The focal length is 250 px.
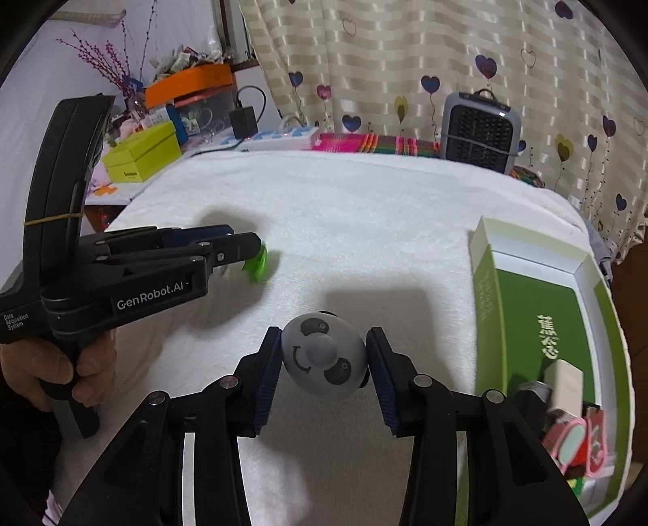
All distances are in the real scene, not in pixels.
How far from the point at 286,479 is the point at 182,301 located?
0.359 ft

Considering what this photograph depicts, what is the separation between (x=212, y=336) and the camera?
0.167 m

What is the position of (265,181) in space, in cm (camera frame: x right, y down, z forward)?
(-7.5, -11.9, 31.0)

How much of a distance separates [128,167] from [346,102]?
581 mm

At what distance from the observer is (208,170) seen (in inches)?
14.36

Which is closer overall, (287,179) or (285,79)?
(287,179)

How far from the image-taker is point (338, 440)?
11.5 cm

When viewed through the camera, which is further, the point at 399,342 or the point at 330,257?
the point at 330,257

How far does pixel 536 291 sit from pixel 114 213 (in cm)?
87.6

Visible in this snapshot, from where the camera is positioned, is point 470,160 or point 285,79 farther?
point 285,79

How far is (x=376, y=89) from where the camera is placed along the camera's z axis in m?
0.480

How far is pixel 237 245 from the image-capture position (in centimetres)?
15.2

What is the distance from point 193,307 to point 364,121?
58.0 centimetres

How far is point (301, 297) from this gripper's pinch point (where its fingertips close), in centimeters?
6.1

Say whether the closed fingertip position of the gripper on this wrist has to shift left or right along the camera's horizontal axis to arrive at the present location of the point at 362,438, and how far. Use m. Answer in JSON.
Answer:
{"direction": "right", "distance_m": 0.021}

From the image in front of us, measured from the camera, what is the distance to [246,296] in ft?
0.623

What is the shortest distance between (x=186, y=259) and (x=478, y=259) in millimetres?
199

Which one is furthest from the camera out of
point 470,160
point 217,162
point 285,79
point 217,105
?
point 217,105

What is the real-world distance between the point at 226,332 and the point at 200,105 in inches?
28.94

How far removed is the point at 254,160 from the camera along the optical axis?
1.194ft

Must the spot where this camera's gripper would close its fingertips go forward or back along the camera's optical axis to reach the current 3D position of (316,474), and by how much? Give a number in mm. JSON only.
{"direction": "back", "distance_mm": 27}

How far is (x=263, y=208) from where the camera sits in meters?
0.268

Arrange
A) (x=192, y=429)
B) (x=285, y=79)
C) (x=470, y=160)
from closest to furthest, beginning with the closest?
(x=192, y=429) → (x=470, y=160) → (x=285, y=79)

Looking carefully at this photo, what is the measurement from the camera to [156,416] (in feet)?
0.175

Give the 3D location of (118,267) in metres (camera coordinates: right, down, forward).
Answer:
(-0.086, -0.002, 0.079)

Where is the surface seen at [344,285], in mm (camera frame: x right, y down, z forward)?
(17, 11, 189)

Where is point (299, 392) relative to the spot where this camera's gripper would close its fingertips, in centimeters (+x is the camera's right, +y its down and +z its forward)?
(-1.5, 3.7, 0.8)
